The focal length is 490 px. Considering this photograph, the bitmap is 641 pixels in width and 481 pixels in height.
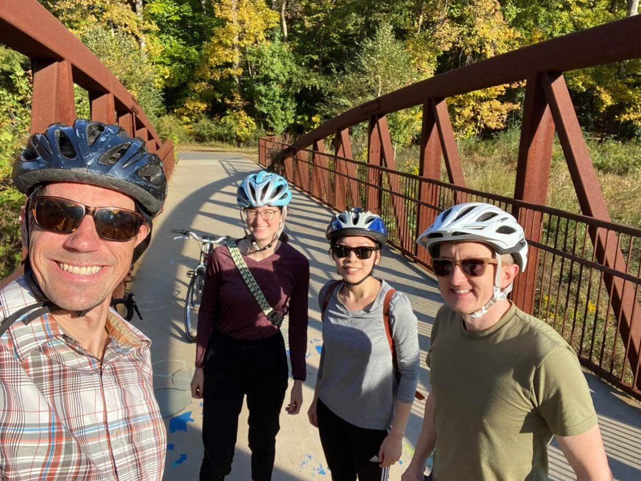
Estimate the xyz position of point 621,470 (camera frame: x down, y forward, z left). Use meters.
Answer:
(1.46, 3.16, -1.91)

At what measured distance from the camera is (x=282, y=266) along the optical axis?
2.57m

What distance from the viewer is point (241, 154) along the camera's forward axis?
27.8 metres

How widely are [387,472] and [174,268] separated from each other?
5.28m

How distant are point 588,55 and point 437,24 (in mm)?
23732

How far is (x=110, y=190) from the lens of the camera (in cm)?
137

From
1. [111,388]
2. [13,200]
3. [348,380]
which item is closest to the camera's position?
[111,388]

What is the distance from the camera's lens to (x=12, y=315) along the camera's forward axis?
1.11 meters

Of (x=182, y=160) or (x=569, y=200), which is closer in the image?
(x=569, y=200)

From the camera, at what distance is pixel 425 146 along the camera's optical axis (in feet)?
24.8

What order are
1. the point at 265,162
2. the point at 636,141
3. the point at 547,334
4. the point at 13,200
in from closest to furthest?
the point at 547,334, the point at 13,200, the point at 265,162, the point at 636,141

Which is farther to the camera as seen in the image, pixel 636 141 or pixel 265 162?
pixel 636 141

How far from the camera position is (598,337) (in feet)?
19.2

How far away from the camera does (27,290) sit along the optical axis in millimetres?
1202

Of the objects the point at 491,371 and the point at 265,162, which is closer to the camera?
the point at 491,371

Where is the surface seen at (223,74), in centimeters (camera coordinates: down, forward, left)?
(-1126, 3320, 659)

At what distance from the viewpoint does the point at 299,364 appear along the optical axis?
8.71 ft

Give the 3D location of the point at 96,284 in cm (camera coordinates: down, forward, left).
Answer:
(12, 129, 60)

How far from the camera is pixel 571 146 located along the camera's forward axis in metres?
4.61

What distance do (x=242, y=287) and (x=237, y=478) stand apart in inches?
53.6

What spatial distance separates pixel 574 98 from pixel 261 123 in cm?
1919

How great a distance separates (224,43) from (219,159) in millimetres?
11309

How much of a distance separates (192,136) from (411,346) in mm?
32882
